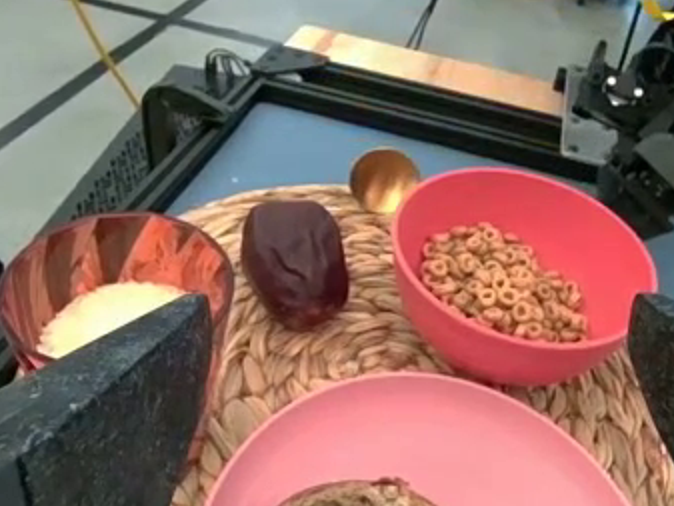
(1) How much larger is the depth of the surface at (293, 13) than that of the surface at (37, 107)? Roughly is fine.
Solution: 70 cm.
(2) Judge whether the surface at (261, 455) lies more than 20 cm away from the camera.
Solution: Yes.
(3) What's the distance from my viewpoint to the surface at (425, 213)? Roughly is fine.
Solution: 40 cm.
(4) Out of the surface at (641, 483) and the surface at (439, 37), which one is the farther away?
Solution: The surface at (439, 37).
(5) Does the surface at (381, 425) lie beyond 20 cm of the camera?
Solution: Yes.
(6) Tell me how far it is between the surface at (261, 455) and the surface at (641, 483). Roughly is fine.
Solution: 20 cm.
